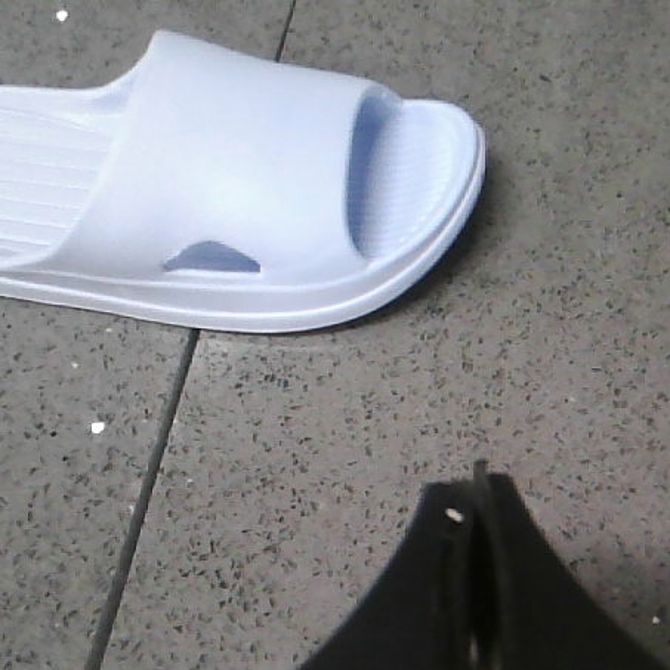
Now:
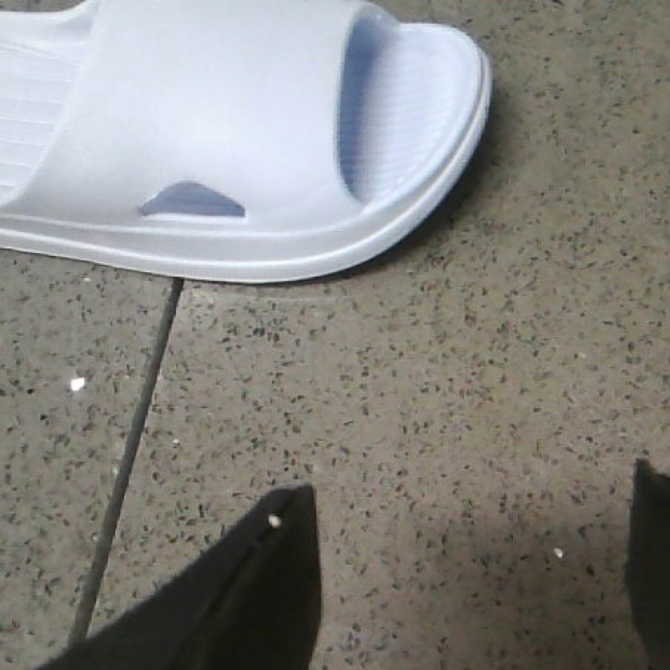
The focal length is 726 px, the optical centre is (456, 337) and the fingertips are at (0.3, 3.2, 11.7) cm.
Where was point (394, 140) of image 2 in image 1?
[397, 203]
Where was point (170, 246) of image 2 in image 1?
[189, 299]
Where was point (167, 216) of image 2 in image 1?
[188, 272]
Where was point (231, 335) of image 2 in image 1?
[243, 381]
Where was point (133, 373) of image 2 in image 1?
[151, 417]
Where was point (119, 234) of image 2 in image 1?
[142, 288]
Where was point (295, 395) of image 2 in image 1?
[302, 437]
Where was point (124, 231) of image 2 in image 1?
[148, 285]
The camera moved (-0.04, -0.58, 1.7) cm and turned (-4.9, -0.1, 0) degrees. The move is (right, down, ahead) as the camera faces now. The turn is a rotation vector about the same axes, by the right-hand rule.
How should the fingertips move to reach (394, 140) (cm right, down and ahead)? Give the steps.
In image 1: (397, 203)
Lens distortion: small
Without the rotation = (397, 203) rotated by (4.9, 0.1, 0) degrees = (397, 138)
Shift in x = 397 - 394 = 3 px, too small to triangulate
Depth by eye ≈ 24.4 cm
Right of the camera = (x - centre x) × depth / focal length = (394 - 456) × 24.4 / 726 = -2.1 cm
Down from the camera = (y - centre y) × depth / focal length = (140 - 337) × 24.4 / 726 = -6.6 cm
Offset = (right, down, depth) - fingertips = (-2.1, -6.6, 24.4) - (0.3, 3.2, 11.7) = (-2.4, -9.8, 12.7) cm
Between the fingers? no
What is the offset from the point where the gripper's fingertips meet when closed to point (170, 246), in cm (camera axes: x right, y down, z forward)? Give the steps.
In image 1: (189, 299)
Lens distortion: small
Without the rotation = (189, 299) rotated by (4.9, 0.1, 0) degrees = (188, 236)
Shift in x = 188 - 170 = 18 px
Pixels from centre = 188 - 456 = -268 px
Depth = (focal length × move right - pixels from centre × move ahead) / shift = (726 × (-0.04) - (-268) × 1.7) / 18 = (-29.04 - (-455.6)) / 18 = 426.56 / 18 = 23.7 cm
Right of the camera = (x - centre x) × depth / focal length = (170 - 456) × 23.7 / 726 = -9.3 cm
Down from the camera = (y - centre y) × depth / focal length = (246 - 337) × 23.7 / 726 = -3.0 cm
Offset = (right, down, depth) - fingertips = (-9.3, -3.0, 23.7) - (0.3, 3.2, 11.7) = (-9.6, -6.2, 12.0) cm
Between the fingers? no
